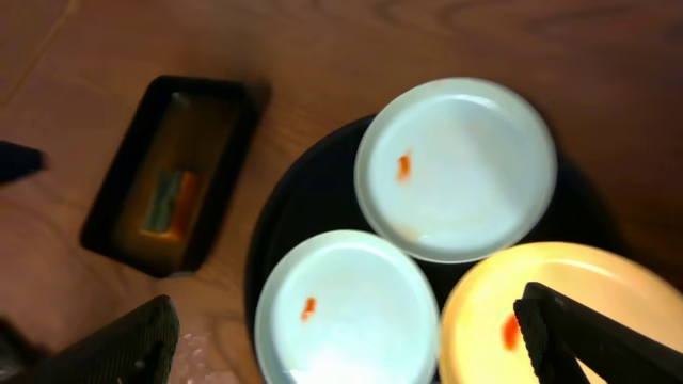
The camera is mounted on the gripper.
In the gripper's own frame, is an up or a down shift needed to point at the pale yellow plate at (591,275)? Down
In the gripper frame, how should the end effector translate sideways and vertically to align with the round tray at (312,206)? 3.2 centimetres left / 11.3 centimetres down
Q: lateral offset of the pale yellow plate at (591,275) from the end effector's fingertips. 20.7 centimetres right
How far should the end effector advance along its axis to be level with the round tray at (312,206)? Around 28.6 centimetres
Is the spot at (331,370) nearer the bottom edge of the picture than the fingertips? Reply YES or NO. YES
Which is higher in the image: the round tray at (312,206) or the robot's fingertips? The round tray at (312,206)
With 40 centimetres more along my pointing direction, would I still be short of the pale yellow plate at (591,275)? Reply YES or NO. NO
